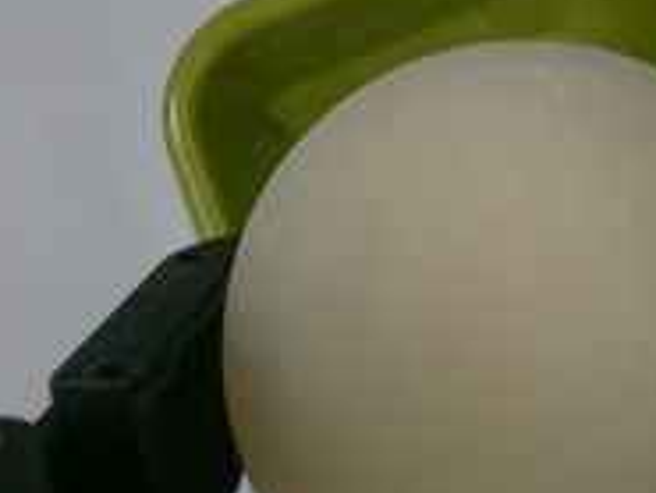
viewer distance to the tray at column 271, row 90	0.144 metres
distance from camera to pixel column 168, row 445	0.071 metres
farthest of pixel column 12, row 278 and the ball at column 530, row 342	pixel column 12, row 278
